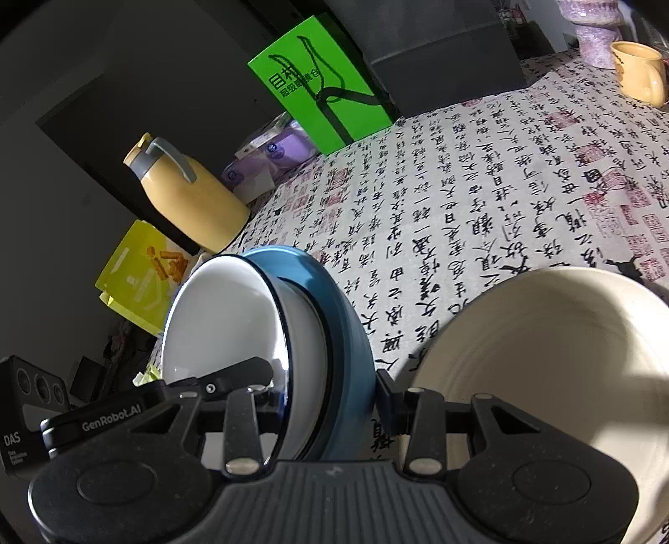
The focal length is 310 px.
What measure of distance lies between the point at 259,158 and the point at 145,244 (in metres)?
0.338

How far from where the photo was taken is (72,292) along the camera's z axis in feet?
6.096

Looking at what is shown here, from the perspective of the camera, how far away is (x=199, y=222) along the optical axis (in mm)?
624

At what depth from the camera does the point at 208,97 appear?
7.723 feet

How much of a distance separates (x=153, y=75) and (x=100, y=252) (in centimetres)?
181.9

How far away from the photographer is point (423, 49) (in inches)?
15.33

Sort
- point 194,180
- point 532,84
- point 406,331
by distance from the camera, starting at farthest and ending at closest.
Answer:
point 194,180 > point 532,84 > point 406,331

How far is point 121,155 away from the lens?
2352 mm

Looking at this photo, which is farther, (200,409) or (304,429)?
(304,429)

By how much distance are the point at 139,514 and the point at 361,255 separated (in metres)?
0.359

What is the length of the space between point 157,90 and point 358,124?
3014 millimetres

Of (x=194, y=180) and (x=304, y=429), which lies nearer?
(x=304, y=429)

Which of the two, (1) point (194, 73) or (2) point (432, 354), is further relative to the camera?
(1) point (194, 73)

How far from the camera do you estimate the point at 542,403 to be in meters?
0.171

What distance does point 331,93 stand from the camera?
20.28 inches

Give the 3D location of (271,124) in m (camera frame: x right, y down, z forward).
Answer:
(-0.147, -0.412, 0.629)

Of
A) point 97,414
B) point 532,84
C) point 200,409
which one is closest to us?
point 200,409

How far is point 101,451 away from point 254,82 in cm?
310.2

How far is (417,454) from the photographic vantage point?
2.53 inches

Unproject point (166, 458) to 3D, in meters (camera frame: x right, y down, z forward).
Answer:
(-0.038, 0.035, 0.056)

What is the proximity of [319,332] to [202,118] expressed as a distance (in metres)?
3.305

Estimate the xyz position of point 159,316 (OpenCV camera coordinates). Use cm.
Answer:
(-37.4, 3.1, 58.9)

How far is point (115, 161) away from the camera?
7.538ft
